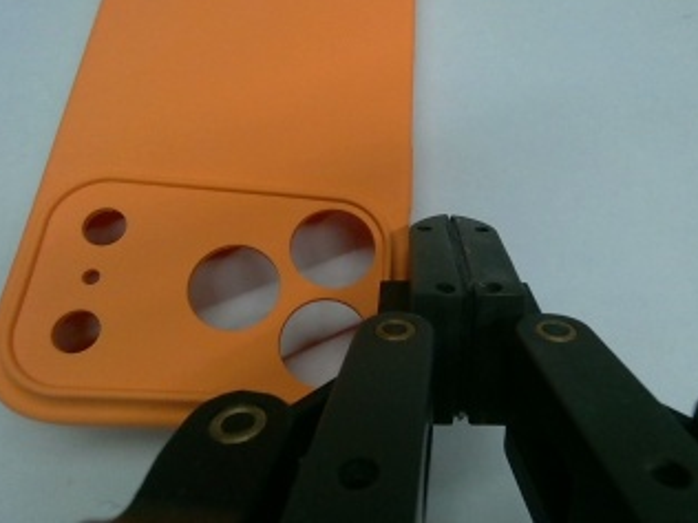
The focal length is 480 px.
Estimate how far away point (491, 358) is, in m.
0.078
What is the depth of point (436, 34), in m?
0.141
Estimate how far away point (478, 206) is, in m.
0.124
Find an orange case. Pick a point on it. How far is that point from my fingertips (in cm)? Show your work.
Where the fingertips would meet: at (460, 266), depth ≈ 11.2 cm
Orange case: at (233, 133), depth ≈ 9.8 cm
Ahead = object depth − fingertip depth = 9.8 − 11.2 = -1.4 cm
Right of the fingertips ≈ -4.8 cm
Down from the fingertips ≈ -2.8 cm
Distance = √(ahead² + right² + down²) = √((-1.4)² + (-4.8)² + (-2.8)²) = 5.7 cm
